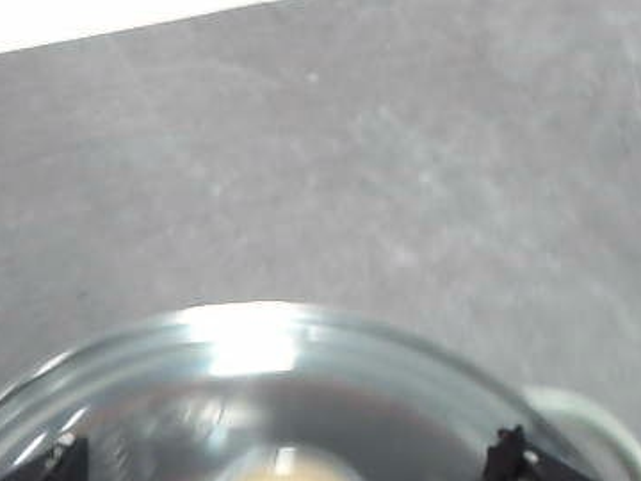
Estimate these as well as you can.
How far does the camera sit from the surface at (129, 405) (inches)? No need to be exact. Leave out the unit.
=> 12
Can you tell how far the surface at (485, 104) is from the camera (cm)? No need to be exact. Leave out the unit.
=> 66
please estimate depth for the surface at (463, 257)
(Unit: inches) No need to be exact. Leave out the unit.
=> 21
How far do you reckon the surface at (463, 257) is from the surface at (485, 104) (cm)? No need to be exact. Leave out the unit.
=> 18
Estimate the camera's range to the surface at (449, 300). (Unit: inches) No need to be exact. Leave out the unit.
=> 20
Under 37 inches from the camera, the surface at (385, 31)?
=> yep
